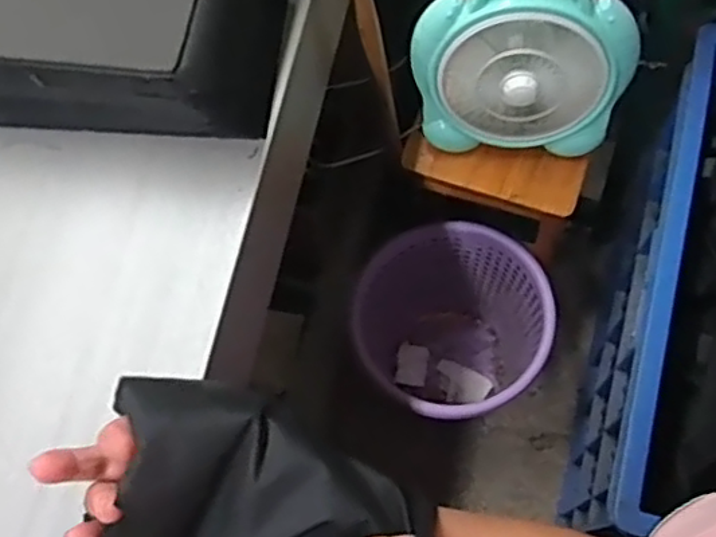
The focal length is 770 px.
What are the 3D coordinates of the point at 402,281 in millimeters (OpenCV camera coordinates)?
(77, 23, 1317)

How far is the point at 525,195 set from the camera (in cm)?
93.0

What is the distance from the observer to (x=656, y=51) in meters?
1.428

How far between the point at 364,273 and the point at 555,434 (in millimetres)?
434

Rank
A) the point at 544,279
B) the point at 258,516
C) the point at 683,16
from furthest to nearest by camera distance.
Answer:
the point at 683,16, the point at 544,279, the point at 258,516

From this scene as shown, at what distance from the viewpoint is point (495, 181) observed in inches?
37.03

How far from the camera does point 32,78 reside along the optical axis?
0.577m

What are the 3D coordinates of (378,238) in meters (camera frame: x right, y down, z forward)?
(0.030, -0.042, 1.093)

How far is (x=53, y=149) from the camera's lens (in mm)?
656

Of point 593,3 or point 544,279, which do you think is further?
point 544,279

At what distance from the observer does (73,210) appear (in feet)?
2.067

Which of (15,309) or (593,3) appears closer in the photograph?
(15,309)

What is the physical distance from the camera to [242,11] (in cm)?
62.3

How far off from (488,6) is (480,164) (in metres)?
0.203

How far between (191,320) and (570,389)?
825 mm

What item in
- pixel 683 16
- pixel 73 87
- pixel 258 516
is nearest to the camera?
pixel 258 516

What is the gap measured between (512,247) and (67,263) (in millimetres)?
623

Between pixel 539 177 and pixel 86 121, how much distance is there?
21.10 inches

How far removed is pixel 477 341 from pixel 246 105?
0.752 m

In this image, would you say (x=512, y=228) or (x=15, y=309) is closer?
(x=15, y=309)

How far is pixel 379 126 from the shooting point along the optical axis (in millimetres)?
987

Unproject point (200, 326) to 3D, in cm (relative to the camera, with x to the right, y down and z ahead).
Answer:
(-11.7, 4.4, 58.1)

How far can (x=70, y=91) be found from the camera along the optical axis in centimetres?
58.4
